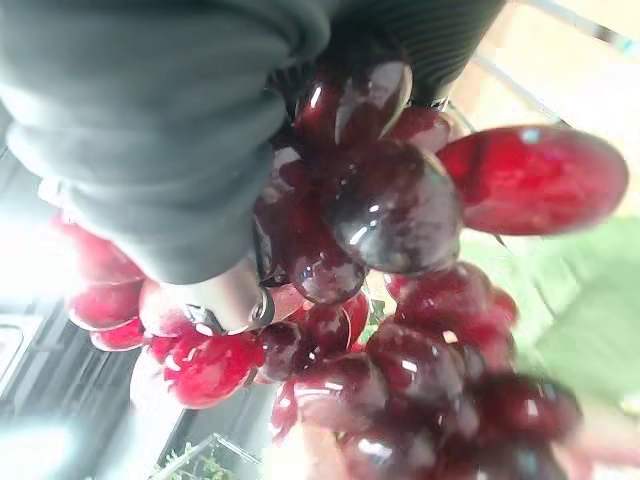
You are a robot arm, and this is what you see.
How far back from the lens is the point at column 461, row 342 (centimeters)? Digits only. 8.9
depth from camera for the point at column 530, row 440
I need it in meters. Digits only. 0.079
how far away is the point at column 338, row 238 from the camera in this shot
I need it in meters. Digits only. 0.064
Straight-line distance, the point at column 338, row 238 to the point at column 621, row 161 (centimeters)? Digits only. 5.8
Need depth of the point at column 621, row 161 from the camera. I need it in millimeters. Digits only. 62
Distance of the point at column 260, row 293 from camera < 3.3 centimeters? No.
